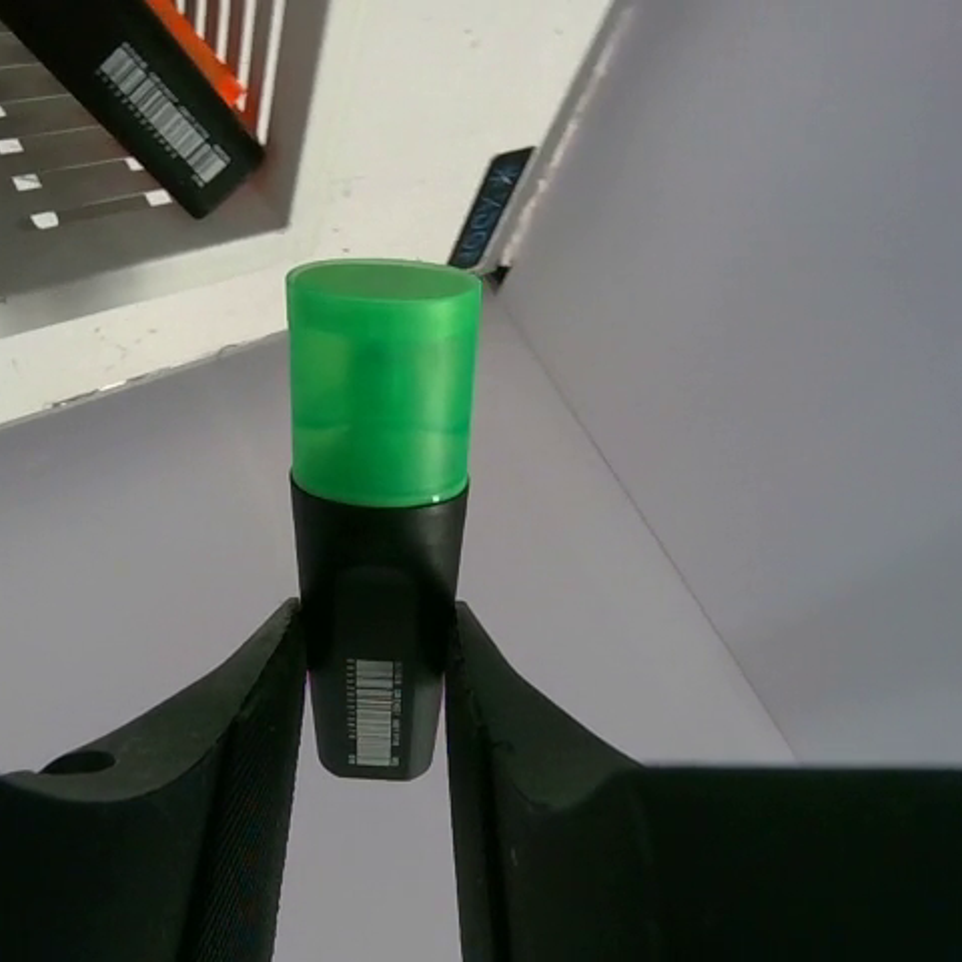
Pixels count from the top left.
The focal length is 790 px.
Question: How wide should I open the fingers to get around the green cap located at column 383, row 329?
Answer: ~2.6 cm

